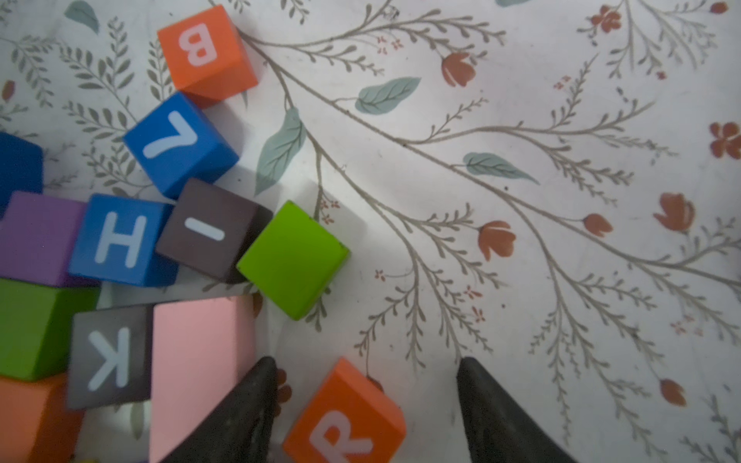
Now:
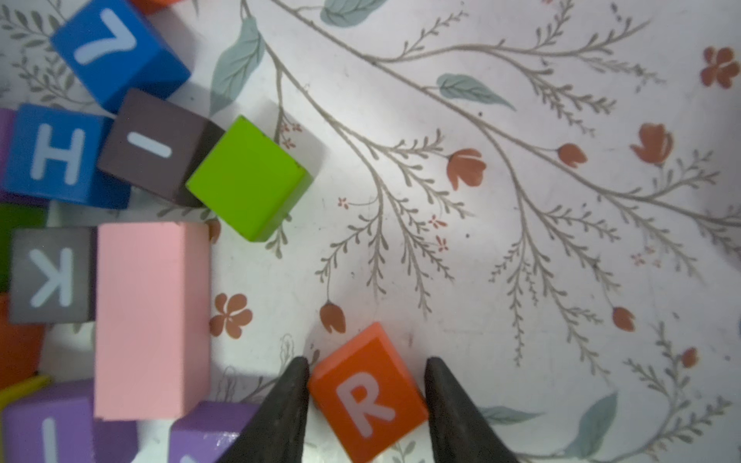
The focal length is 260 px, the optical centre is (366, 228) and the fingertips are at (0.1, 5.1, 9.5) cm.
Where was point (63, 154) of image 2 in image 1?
[126, 239]
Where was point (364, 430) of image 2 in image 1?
out of view
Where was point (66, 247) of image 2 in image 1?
[124, 327]
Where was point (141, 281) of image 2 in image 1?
[193, 361]
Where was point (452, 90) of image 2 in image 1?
[478, 167]
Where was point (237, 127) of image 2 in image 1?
[285, 211]
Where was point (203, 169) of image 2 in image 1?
[253, 251]
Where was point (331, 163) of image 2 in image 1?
[368, 236]
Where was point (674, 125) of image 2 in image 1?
[693, 195]
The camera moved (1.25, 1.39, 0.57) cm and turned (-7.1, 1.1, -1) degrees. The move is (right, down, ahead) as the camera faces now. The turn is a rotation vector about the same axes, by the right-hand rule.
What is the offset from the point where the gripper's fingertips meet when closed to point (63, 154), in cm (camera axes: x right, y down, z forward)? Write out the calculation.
Same point in image 1: (126, 239)
Lens distortion: small
Corrected for the turn = (126, 239) rotated by (7.1, -1.1, 1) degrees = (116, 202)
Parallax in x = 116 - 63 = 53 px
Pixels from centre = 116 - 366 = -250 px
Depth = (focal length * move right - pixels from centre * move ahead) / parallax = (260 * 1.25 - (-250) * 0.57) / 53 = (325 - (-142.5)) / 53 = 467.5 / 53 = 8.8 cm
Right of the camera ~ -10.3 cm
Down from the camera ~ -2.3 cm
From the fingertips = (right, down, depth) - fingertips = (-10.3, -2.3, 8.8) - (0.1, 5.1, 9.5) = (-10.4, -7.4, -0.7) cm
Between the fingers? no
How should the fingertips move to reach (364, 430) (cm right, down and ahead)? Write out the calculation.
Same point in image 1: out of view, so can't triangulate
Depth by eye ~ 8.6 cm
Right of the camera ~ -0.1 cm
Down from the camera ~ 6.3 cm
From the fingertips = (right, down, depth) - fingertips = (-0.1, 6.3, 8.6) - (0.1, 5.1, 9.5) = (-0.2, 1.2, -0.9) cm
Between the fingers? yes
